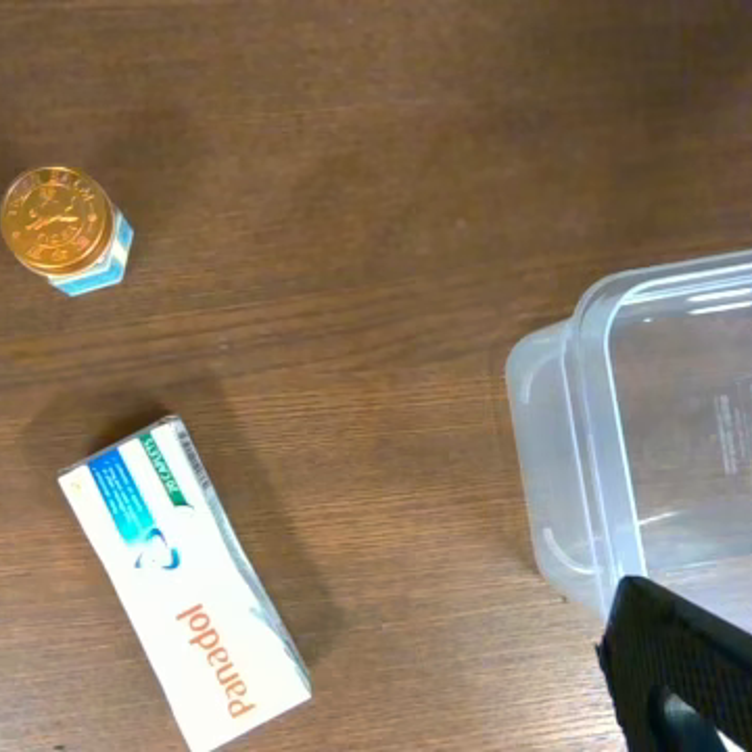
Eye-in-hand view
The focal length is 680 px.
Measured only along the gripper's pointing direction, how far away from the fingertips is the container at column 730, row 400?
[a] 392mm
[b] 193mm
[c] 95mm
[b]
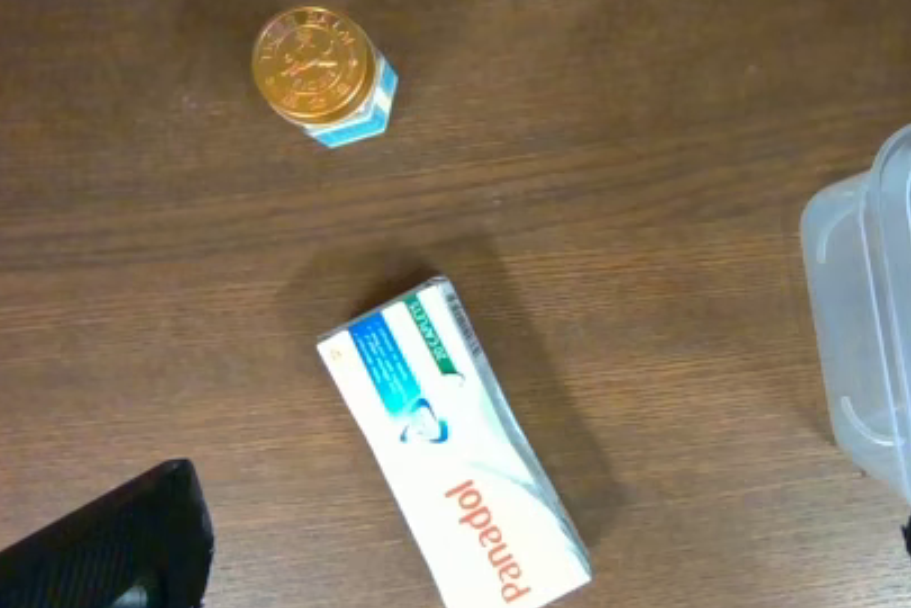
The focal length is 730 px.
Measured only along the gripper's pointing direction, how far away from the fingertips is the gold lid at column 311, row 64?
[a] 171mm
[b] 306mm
[a]
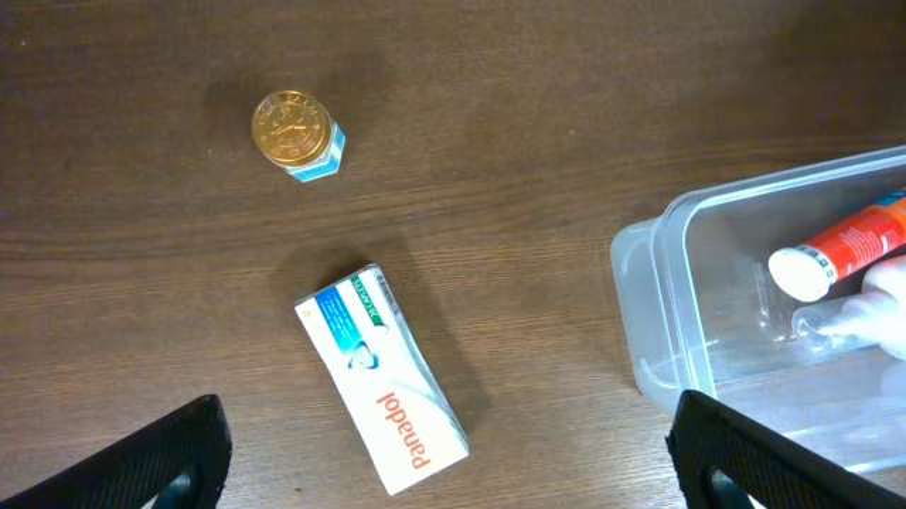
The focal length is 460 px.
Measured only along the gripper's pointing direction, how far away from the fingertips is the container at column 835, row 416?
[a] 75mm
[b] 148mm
[b]
